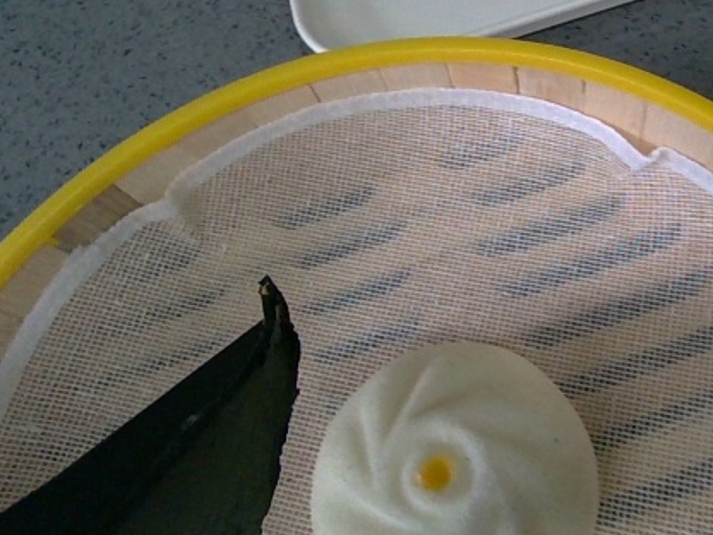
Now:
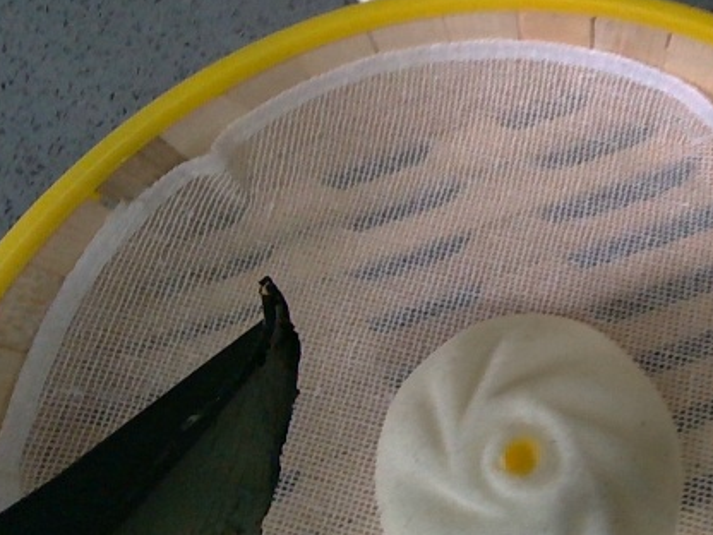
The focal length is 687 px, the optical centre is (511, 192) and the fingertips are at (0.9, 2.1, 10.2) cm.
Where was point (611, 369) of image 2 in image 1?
[528, 391]
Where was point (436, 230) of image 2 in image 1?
[378, 266]
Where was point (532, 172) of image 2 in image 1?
[468, 210]
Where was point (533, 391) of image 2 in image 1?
[451, 412]
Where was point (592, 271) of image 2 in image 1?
[522, 301]
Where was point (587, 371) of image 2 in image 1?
[504, 393]
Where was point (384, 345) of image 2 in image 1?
[328, 376]
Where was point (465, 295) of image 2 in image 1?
[404, 327]
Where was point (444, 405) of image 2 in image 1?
[370, 428]
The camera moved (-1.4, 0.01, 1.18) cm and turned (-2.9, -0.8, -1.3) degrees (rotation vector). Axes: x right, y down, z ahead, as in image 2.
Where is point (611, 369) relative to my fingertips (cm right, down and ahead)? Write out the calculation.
Match in image 1: (528, 391)
Lens distortion: small
With the camera's turn undone = (528, 391) rotated by (2.9, 0.8, 1.3) degrees = (533, 354)
Disparity in x = 533 - 611 = -78 px
Pixels from centre = 533 - 511 = 22 px
Depth = (focal length * move right - pixels from centre * move ahead) / disparity = (687 * (-1.4) - 22 * 1.18) / (-78) = (-961.8 - 25.96) / (-78) = -987.76 / (-78) = 12.7 cm
Right of the camera = (x - centre x) * depth / focal length = (611 - 511) * 12.7 / 687 = 1.8 cm
Down from the camera = (y - centre y) * depth / focal length = (369 - 192) * 12.7 / 687 = 3.3 cm
From the fingertips = (right, down, depth) - fingertips = (1.8, 3.3, 12.7) - (0.9, 2.1, 10.2) = (0.9, 1.2, 2.5) cm
Between the fingers? no
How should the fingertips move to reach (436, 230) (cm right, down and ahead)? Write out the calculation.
Match in image 1: (378, 266)
Lens distortion: small
With the camera's turn undone = (378, 266) rotated by (2.9, 0.8, 1.3) degrees = (387, 228)
Disparity in x = 387 - 436 = -49 px
Pixels from centre = 387 - 511 = -124 px
Depth = (focal length * move right - pixels from centre * move ahead) / disparity = (687 * (-1.4) - (-124) * 1.18) / (-49) = (-961.8 - (-146.32)) / (-49) = -815.48 / (-49) = 16.6 cm
Right of the camera = (x - centre x) * depth / focal length = (436 - 511) * 16.6 / 687 = -1.8 cm
Down from the camera = (y - centre y) * depth / focal length = (230 - 192) * 16.6 / 687 = 0.9 cm
From the fingertips = (right, down, depth) - fingertips = (-1.8, 0.9, 16.6) - (0.9, 2.1, 10.2) = (-2.7, -1.2, 6.4) cm
Between the fingers? no
